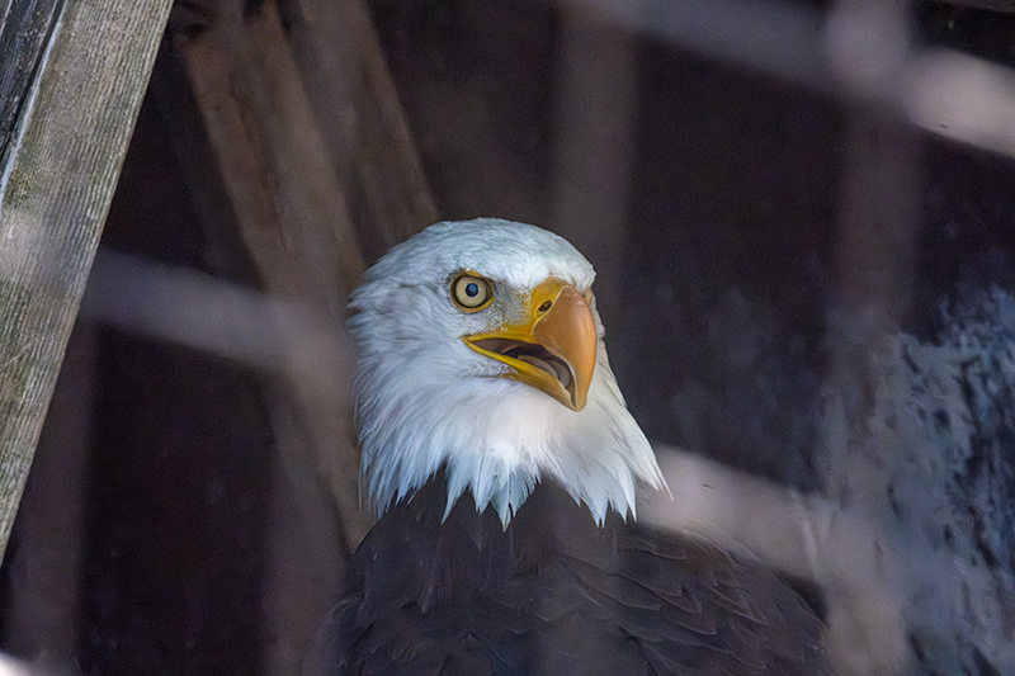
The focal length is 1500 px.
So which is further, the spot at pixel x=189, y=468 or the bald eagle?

spot at pixel x=189, y=468

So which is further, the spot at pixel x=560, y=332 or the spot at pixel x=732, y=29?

spot at pixel x=732, y=29

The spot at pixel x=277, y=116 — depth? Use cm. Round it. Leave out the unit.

87

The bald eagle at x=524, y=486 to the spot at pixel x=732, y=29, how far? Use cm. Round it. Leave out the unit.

28

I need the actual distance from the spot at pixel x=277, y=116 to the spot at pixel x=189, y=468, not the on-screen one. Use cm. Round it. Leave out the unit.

21

